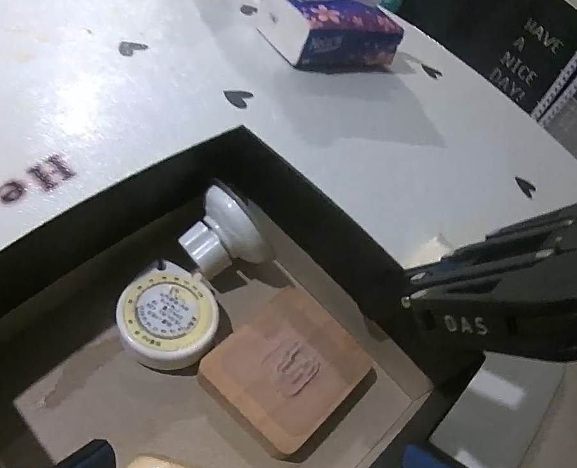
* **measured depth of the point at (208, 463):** 8in
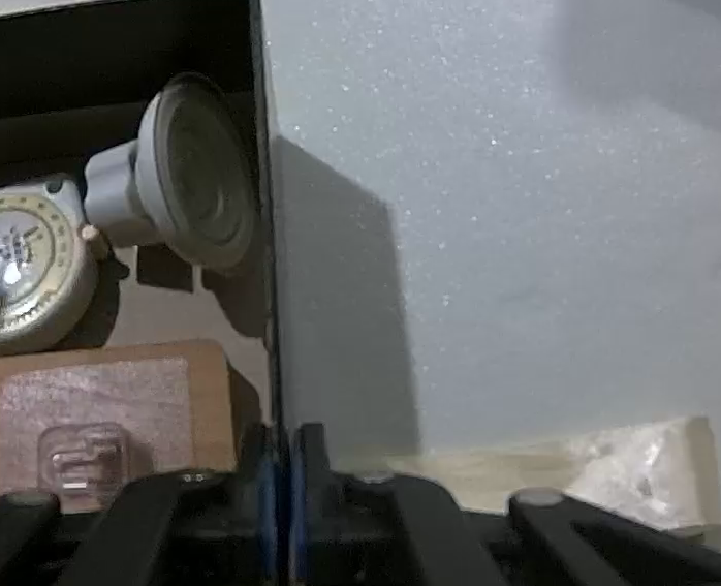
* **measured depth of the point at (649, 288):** 9in
